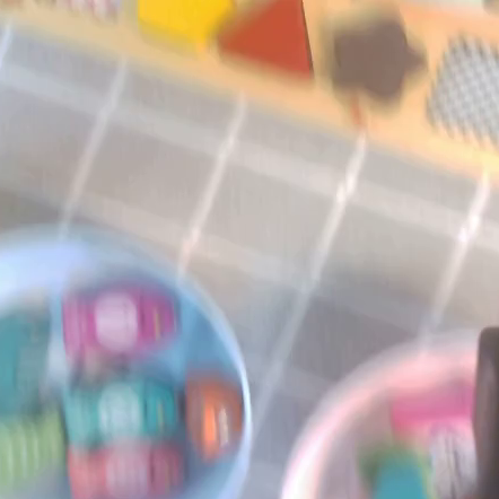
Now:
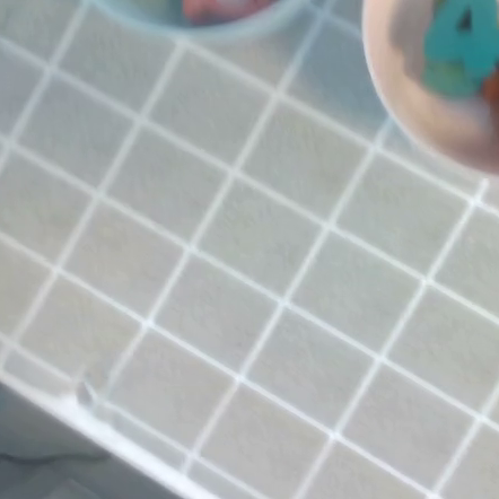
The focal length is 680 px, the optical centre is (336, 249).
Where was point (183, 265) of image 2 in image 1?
out of view
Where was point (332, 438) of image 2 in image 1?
out of view
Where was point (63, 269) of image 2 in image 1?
out of view
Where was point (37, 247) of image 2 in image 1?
out of view
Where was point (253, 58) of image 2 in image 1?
out of view
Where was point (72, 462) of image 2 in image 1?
out of view
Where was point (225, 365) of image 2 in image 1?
out of view
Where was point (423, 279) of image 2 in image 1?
out of view
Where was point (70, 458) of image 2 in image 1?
out of view
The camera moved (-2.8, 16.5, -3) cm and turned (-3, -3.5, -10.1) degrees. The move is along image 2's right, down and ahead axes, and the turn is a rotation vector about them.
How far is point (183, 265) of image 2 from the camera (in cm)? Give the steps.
Same point in image 1: out of view, so can't triangulate
Estimated depth ≈ 30.3 cm
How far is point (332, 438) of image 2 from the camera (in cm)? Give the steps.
Same point in image 1: out of view, so can't triangulate
Estimated depth ≈ 29.4 cm
